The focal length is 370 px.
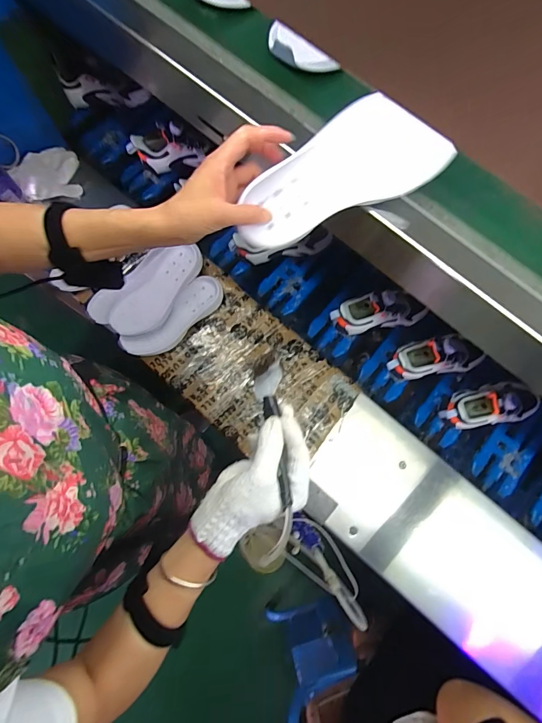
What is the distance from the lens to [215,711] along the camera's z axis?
1297mm

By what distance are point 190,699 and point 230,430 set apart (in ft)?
4.104

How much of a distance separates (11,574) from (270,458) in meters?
0.219

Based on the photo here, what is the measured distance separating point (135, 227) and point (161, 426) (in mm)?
295

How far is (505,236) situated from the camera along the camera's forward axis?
40.9cm

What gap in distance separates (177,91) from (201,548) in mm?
533

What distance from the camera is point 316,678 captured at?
2.743ft

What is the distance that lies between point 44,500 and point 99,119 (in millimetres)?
988

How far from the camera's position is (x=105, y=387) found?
490 mm

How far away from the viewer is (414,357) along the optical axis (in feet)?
2.286

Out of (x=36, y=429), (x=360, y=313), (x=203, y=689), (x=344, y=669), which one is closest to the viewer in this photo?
(x=36, y=429)

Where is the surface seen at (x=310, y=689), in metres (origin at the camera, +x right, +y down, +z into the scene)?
(0.087, 0.720, 0.821)

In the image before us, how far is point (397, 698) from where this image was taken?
0.856 metres

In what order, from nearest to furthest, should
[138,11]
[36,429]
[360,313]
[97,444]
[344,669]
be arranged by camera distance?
1. [36,429]
2. [97,444]
3. [138,11]
4. [360,313]
5. [344,669]

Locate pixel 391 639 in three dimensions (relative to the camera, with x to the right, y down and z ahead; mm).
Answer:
(310, 717, 965)

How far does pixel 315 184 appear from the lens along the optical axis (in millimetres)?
379

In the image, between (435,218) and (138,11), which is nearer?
(435,218)

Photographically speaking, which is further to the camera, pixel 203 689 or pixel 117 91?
pixel 203 689

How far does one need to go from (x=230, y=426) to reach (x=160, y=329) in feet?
0.756

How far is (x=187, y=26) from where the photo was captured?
0.436m

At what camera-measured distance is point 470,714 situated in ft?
1.906

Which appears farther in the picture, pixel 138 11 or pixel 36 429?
pixel 138 11

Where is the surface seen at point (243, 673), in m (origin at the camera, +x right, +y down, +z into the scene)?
(-0.099, 1.112, 1.334)
